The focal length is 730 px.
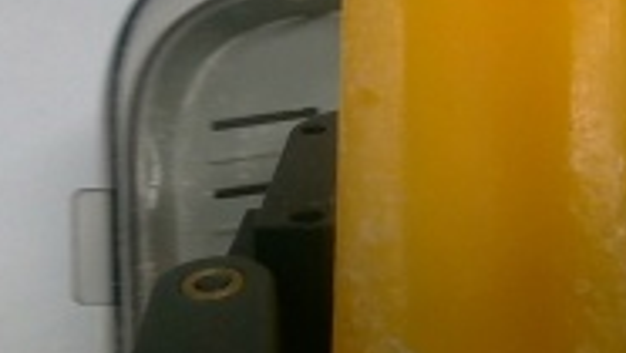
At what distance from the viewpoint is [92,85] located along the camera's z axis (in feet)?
0.662

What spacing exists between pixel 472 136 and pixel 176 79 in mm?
108

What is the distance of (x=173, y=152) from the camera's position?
0.170 meters

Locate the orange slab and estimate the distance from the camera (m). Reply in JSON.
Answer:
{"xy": [489, 89], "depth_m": 0.074}

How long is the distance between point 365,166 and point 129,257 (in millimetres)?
96

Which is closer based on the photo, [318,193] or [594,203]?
[594,203]

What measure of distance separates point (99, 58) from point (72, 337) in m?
0.072

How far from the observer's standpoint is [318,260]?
0.083 m

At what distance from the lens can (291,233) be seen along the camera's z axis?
3.28 inches

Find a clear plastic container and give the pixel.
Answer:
(186, 139)

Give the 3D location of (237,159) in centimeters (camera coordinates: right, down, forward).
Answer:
(-1.6, -0.4, 17.0)

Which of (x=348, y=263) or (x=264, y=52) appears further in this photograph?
(x=264, y=52)

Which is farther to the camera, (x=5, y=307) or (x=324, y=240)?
(x=5, y=307)

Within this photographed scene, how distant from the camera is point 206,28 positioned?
16.9 centimetres

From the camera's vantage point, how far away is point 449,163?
0.242 ft

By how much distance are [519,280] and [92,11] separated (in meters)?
0.167

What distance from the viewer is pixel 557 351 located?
68mm

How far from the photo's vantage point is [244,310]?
0.075 metres

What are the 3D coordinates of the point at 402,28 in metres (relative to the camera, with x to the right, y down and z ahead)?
(0.010, -0.016, 0.078)
